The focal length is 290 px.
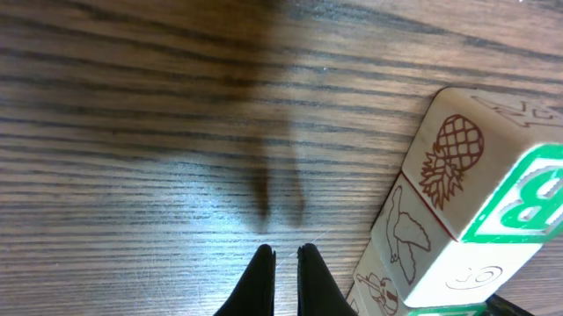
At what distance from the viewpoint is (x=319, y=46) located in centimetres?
6.7

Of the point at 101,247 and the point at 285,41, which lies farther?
the point at 101,247

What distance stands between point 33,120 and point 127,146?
2.1cm

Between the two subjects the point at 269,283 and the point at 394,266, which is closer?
the point at 269,283

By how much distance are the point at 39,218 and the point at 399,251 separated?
0.363 ft

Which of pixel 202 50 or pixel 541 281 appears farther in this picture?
pixel 541 281

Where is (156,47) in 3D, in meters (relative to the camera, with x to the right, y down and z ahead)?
(-0.028, -0.024, 0.062)

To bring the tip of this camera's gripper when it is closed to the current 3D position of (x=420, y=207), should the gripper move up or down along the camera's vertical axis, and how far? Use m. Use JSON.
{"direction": "up", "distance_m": 0.020}

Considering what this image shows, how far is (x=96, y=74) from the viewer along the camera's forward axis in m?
0.064

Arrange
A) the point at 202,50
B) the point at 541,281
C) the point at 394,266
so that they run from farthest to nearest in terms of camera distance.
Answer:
1. the point at 541,281
2. the point at 394,266
3. the point at 202,50

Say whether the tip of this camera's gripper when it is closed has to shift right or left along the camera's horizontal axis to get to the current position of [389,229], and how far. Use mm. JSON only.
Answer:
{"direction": "right", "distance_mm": 37}

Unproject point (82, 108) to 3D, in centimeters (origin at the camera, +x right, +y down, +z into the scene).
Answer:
(-4.8, -1.2, 6.8)

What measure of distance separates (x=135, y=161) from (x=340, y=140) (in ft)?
0.190

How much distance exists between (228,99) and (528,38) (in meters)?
0.079

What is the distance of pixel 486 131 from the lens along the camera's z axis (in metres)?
0.063

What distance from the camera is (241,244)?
0.342 feet

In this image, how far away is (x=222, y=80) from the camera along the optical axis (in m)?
0.069

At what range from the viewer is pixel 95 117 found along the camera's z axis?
0.227 ft

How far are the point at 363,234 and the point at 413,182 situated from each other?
35 mm

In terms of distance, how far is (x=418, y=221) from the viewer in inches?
3.27

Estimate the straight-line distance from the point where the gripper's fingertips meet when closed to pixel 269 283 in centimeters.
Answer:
2.4

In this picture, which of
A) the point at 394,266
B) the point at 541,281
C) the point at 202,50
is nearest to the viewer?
the point at 202,50

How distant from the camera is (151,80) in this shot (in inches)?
2.61

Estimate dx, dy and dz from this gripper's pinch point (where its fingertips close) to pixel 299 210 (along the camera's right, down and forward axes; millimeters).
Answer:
(7, -16, 3)

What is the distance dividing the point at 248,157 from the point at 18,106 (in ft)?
0.181

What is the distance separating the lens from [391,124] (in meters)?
0.083

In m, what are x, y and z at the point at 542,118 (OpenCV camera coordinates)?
(0.061, -0.009, 0.066)
